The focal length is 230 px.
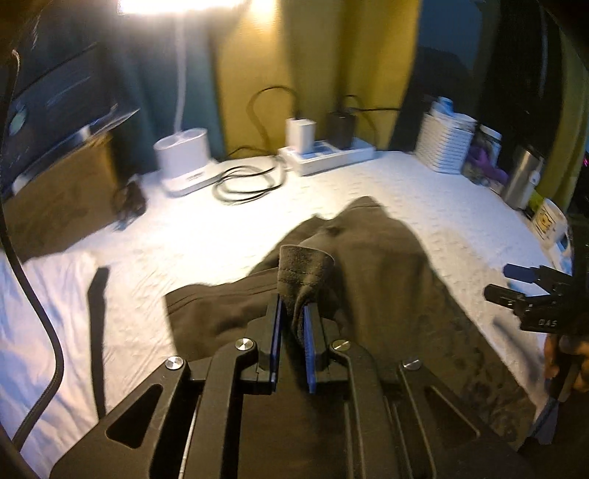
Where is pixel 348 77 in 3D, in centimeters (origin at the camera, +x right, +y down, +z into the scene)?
(10.7, -32.3, 33.7)

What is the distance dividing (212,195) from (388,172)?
32.3 centimetres

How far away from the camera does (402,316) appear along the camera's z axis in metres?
0.159

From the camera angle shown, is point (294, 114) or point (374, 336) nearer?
point (374, 336)

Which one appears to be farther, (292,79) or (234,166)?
(234,166)

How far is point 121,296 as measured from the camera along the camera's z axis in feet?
0.641

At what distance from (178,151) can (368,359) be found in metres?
0.375

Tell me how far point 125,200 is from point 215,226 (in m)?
0.161

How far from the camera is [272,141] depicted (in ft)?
1.300

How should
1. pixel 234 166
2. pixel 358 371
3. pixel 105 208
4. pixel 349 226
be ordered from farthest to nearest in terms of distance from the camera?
pixel 234 166 > pixel 105 208 > pixel 349 226 > pixel 358 371

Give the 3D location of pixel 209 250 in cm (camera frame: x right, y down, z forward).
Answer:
(-9.6, 0.5, 25.0)

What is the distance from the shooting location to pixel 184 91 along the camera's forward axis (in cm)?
26.8

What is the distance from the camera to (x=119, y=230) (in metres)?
0.261

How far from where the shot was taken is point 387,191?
13.87 inches

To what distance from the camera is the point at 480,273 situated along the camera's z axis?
23.5cm

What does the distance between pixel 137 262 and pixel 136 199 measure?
0.122 m

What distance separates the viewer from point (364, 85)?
34.6cm

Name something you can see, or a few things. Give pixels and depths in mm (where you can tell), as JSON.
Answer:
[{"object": "small dark brown garment", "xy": [372, 265], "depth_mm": 185}, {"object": "white textured bedspread", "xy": [221, 236], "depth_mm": 267}, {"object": "cardboard box", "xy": [59, 195]}]
